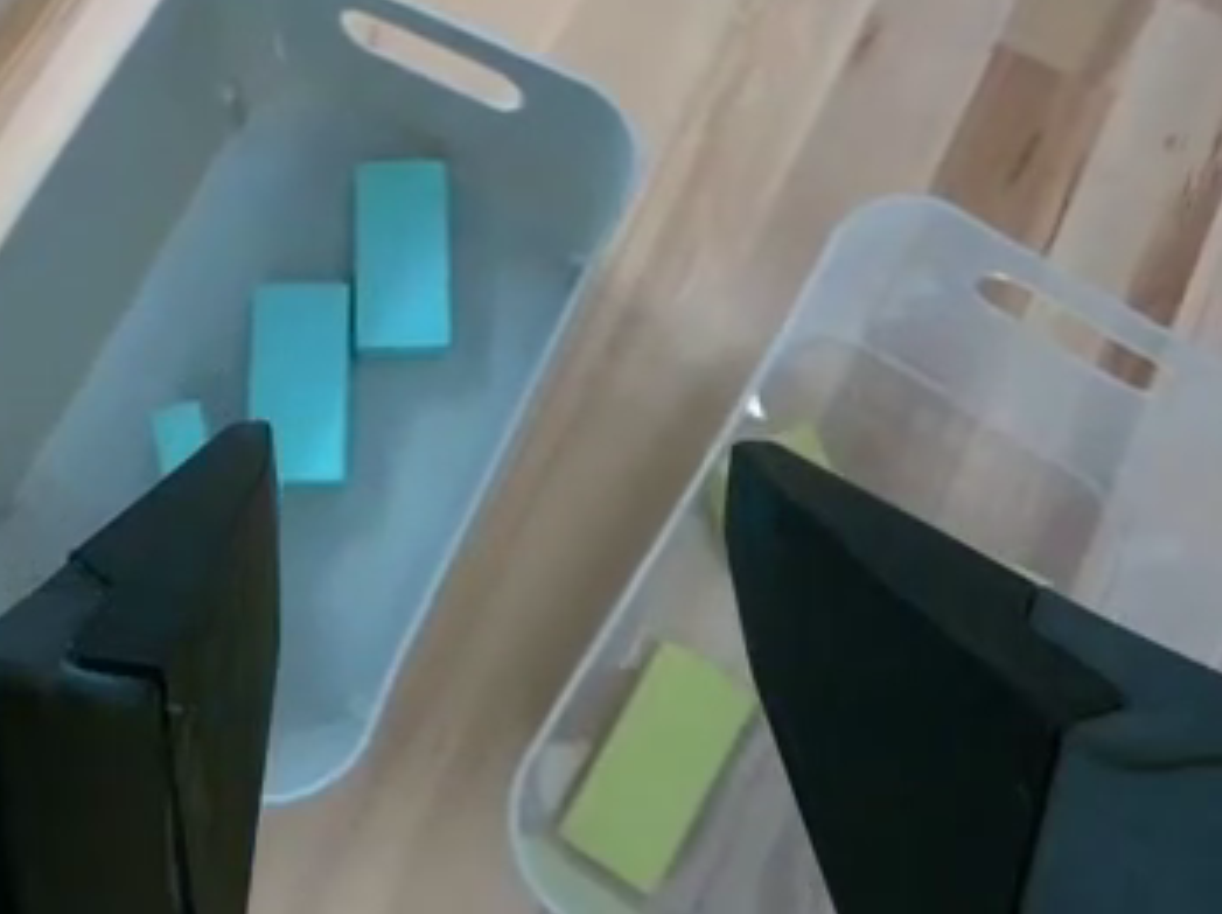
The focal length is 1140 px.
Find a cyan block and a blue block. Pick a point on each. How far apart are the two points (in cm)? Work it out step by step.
Cyan block: pixel (176, 414), depth ~ 32.4 cm
Blue block: pixel (400, 183), depth ~ 35.9 cm
Offset in the image plane ~ 9.3 cm
Depth offset = 35.9 - 32.4 = 3.5 cm
Total distance = sqrt(offset in the image plane**2 + depth offset**2) = sqrt(9.3**2 + 3.5**2) = 9.9 cm
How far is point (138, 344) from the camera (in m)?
0.358
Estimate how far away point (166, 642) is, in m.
0.064
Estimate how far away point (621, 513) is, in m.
0.349
